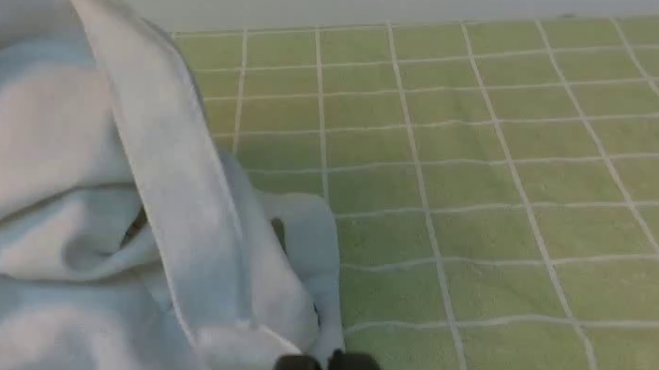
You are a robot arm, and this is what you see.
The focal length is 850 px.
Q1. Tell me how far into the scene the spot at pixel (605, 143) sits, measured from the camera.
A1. About 0.462m

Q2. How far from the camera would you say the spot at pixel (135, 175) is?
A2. About 0.236m

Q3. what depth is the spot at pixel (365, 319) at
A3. About 0.358m

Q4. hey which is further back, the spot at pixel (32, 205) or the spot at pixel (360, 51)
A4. The spot at pixel (360, 51)

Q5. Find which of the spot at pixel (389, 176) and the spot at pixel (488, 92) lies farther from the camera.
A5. The spot at pixel (488, 92)

